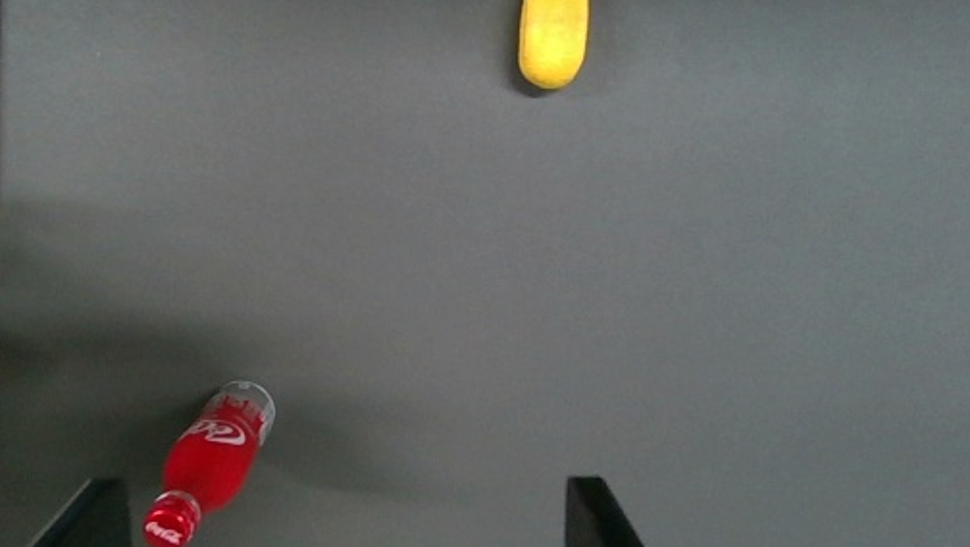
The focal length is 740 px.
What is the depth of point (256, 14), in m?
0.56
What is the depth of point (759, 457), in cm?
59.6
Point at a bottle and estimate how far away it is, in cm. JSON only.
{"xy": [208, 463], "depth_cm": 46.9}
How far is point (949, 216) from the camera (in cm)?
56.8
